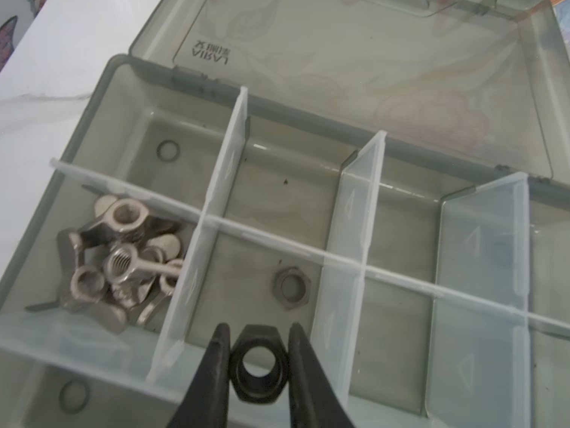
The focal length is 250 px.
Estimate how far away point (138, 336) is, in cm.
13.6
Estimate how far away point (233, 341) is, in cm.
15.0
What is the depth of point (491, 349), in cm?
11.9
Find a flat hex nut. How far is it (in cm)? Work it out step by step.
Position in the image: (292, 287)
Opposite edges: (274, 295), (308, 278)
Apparent span = sqrt((308 - 274)^2 + (295 - 278)^2) = 38 px
Real span ≈ 2.4 cm
Depth = focal length * real span / apparent span = 250 * 2.4 / 38 = 15.8 cm
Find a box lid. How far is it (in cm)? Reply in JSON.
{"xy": [392, 46], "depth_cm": 21.0}
